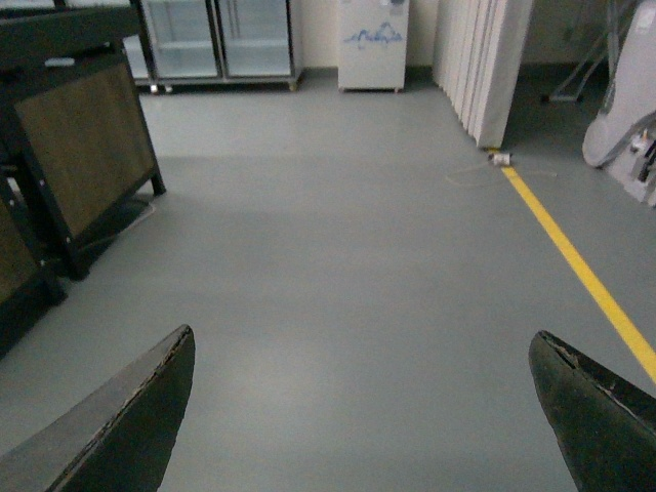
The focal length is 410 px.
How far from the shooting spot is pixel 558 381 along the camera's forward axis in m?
0.09

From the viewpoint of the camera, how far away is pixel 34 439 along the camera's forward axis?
0.06 metres

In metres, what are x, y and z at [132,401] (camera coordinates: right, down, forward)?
(-0.035, 0.027, 0.072)

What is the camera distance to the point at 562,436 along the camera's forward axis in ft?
0.28

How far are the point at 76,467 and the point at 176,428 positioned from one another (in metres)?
0.03

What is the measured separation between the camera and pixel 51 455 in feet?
0.20

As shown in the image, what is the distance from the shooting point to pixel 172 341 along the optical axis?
8.7cm

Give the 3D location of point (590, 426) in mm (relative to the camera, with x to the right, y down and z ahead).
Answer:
(51, 34, 78)

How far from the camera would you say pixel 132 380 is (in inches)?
2.99

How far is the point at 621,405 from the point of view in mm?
72

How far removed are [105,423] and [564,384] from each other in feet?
0.29

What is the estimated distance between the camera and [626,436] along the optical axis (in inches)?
2.78

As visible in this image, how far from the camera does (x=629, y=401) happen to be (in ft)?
0.24

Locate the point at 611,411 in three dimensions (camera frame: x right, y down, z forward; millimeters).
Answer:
(51, 29, 74)
